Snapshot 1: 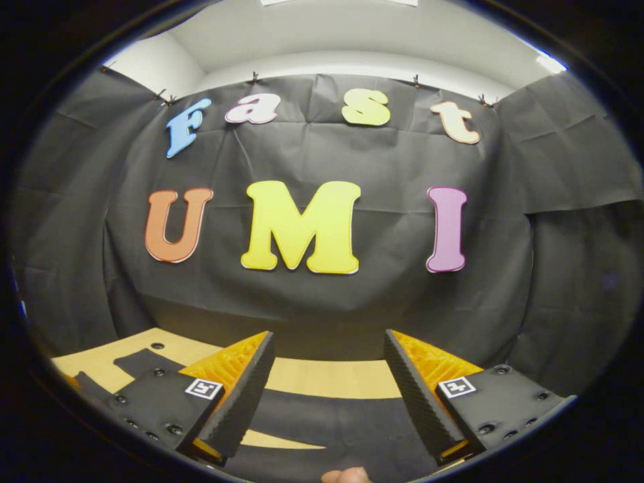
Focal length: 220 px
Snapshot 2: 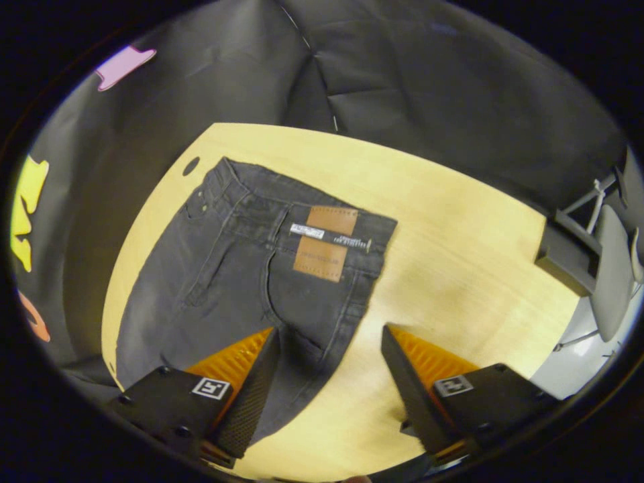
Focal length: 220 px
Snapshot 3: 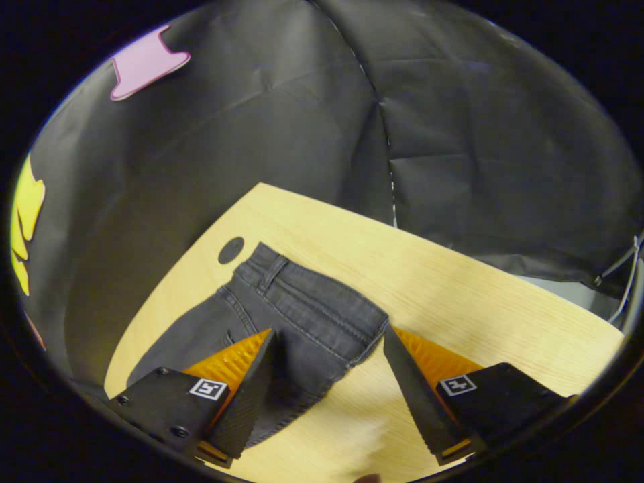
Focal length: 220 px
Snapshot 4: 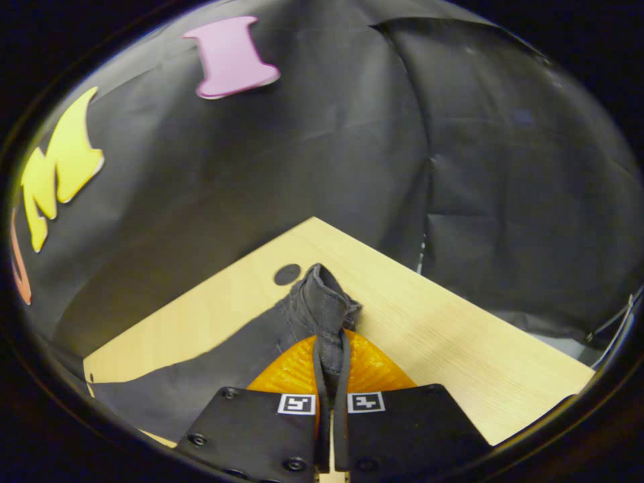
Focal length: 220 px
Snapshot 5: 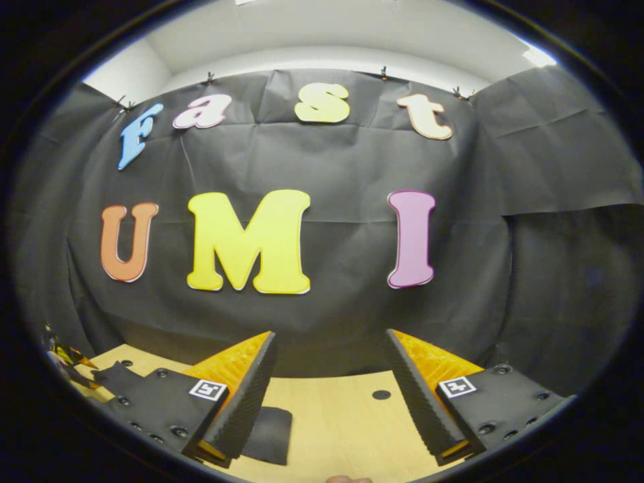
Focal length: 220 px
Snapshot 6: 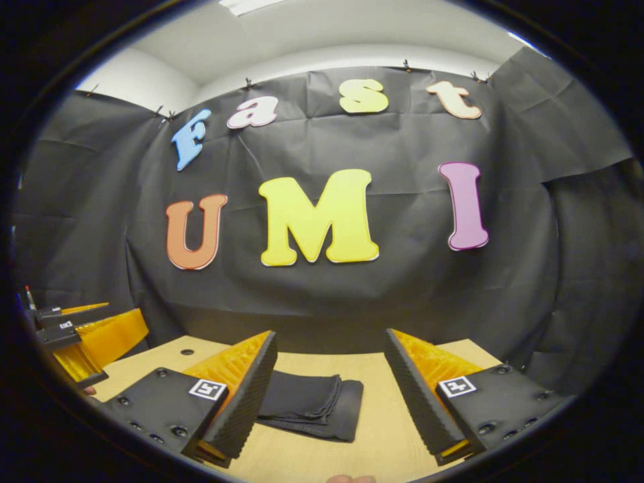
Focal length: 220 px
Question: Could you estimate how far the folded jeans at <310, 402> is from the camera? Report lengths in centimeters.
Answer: The camera is 38.5 cm from the folded jeans at <310, 402>.

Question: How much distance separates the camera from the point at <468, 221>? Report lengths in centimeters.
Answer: I'd say 58.0 cm.

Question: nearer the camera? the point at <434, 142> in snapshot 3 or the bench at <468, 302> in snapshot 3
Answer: The nearer one is the bench at <468, 302> in snapshot 3.

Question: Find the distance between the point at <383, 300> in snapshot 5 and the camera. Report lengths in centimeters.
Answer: It's 61.1 cm away.

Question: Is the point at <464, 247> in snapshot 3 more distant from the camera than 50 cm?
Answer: Yes

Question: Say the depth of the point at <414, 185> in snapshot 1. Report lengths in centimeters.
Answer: Approximately 67.2 cm.

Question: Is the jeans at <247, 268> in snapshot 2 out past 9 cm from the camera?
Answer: Yes

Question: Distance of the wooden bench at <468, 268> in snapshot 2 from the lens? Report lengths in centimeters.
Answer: That's 13.5 cm.

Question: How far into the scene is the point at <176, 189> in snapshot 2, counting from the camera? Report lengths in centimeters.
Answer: Looks like 35.3 cm.

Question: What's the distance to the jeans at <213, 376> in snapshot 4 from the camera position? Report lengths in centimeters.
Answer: Estimated at 19.0 cm.

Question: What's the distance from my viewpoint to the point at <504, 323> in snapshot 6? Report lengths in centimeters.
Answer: The point at <504, 323> in snapshot 6 sits about 55.3 cm away.

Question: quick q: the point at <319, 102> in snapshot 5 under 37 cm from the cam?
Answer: No

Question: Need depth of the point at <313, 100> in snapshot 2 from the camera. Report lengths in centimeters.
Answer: About 58.4 cm from the camera.

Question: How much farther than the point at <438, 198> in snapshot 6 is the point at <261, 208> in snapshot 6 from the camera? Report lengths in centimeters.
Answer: 10.6 cm more distance.

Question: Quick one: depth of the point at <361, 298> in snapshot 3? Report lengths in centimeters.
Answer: Depth: 15.5 cm.

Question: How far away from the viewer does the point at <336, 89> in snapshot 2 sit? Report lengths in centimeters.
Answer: Its depth is about 57.4 cm.

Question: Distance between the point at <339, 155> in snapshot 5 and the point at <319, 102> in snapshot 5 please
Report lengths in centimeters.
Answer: Somewhere around 28.3 cm.

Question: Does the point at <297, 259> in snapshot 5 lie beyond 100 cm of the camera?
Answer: No

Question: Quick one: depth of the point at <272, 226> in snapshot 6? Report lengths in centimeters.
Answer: The point at <272, 226> in snapshot 6 sits about 69.4 cm away.

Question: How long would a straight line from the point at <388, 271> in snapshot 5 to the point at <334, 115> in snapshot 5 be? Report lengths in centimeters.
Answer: Roughly 64.1 cm in a straight line.

